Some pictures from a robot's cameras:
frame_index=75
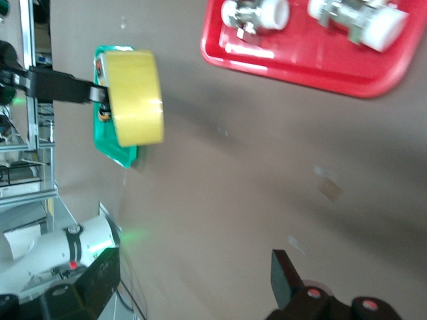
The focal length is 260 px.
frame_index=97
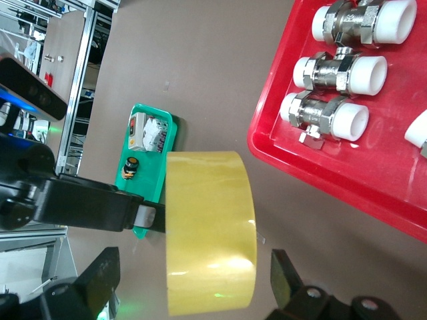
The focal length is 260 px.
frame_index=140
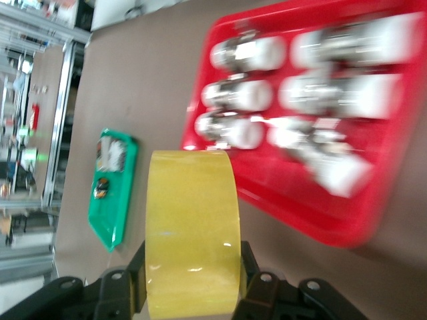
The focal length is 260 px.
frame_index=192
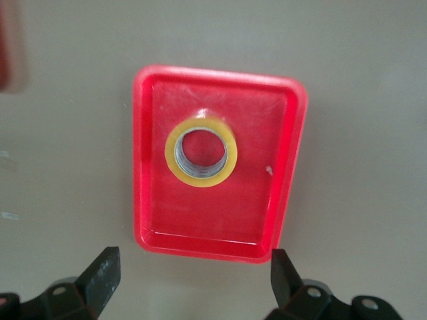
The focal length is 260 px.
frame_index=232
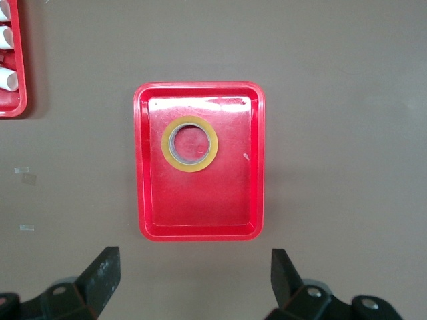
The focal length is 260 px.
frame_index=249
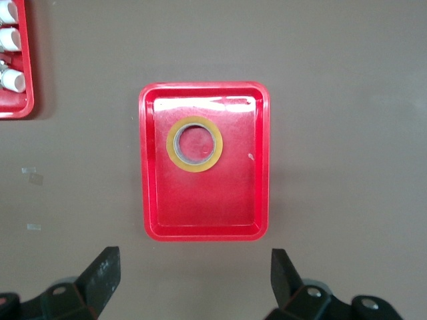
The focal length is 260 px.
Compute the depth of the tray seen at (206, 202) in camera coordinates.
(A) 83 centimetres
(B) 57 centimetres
B
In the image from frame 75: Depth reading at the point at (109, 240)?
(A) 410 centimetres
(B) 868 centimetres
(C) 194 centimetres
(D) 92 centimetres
D
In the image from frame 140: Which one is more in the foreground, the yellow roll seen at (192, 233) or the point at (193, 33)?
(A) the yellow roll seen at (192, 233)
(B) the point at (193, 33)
A
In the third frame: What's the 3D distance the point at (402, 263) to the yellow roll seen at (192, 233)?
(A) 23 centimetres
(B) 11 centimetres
A
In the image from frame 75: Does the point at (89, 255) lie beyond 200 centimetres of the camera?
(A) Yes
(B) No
B
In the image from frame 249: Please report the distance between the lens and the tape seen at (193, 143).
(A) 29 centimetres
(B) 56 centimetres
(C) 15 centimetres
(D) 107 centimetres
B
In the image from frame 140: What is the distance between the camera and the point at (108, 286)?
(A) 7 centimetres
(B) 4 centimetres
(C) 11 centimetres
C
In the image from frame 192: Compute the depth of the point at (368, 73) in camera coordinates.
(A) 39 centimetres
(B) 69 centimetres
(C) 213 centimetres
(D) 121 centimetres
A
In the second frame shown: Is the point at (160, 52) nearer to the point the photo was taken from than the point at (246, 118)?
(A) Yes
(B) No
B
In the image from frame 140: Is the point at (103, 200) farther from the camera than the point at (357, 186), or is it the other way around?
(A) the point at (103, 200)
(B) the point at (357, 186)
A
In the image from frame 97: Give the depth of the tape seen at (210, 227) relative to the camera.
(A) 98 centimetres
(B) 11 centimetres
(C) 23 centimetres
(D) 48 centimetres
B
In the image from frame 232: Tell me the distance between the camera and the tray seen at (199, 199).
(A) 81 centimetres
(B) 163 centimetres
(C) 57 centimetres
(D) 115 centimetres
C
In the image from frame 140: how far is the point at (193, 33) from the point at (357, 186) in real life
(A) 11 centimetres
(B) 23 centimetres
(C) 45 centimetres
C
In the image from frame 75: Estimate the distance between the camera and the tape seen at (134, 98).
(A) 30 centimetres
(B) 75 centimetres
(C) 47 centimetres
A
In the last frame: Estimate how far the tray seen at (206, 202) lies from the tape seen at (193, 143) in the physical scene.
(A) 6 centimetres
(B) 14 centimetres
B
